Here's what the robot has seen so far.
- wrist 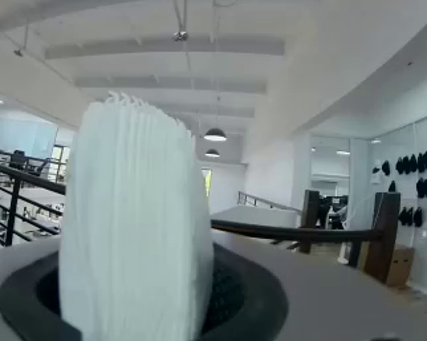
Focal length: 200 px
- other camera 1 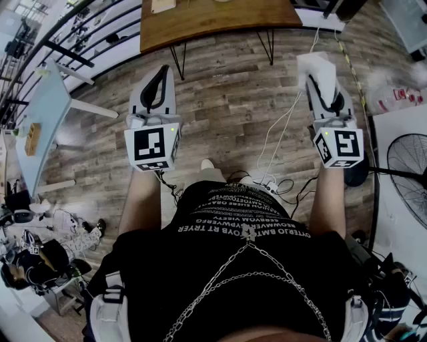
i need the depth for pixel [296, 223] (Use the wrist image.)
2.77 m

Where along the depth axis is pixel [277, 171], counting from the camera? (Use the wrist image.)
4.48 m

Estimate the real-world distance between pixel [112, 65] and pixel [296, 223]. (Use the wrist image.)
4.81 m

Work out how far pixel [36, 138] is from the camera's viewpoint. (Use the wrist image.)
4.53 m

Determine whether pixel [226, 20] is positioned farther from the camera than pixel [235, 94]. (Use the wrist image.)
nope

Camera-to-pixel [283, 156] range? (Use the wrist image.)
4.23 m

